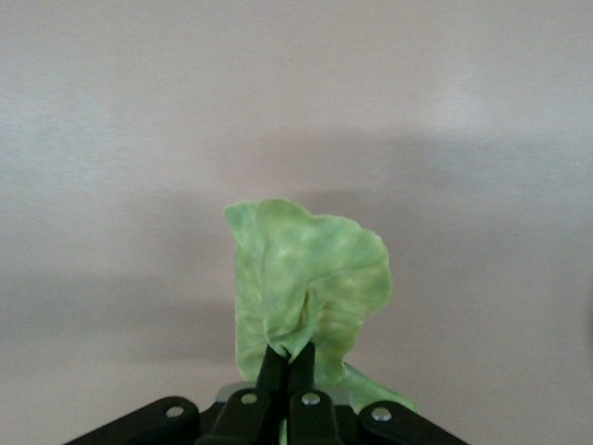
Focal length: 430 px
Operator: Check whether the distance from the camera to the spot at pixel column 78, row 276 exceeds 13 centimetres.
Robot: yep
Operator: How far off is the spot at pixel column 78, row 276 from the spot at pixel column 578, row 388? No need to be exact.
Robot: around 33 centimetres
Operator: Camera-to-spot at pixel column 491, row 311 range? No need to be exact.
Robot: around 27 centimetres
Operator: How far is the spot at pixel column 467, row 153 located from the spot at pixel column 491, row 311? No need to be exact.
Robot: around 10 centimetres
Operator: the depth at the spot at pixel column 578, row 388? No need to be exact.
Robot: around 28 centimetres
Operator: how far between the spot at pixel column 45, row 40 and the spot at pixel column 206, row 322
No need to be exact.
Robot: around 17 centimetres
